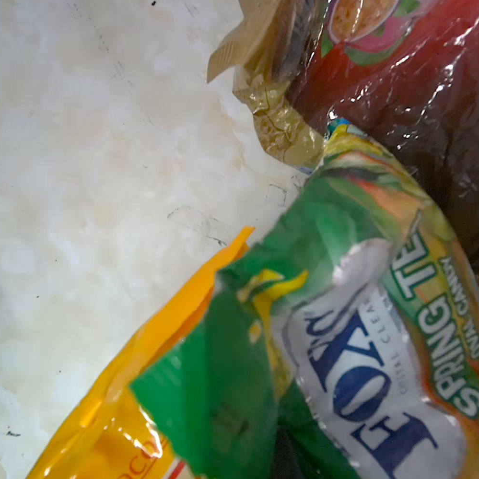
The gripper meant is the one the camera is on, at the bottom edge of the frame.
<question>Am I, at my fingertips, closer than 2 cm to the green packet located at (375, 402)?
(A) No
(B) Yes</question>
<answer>(A) No</answer>
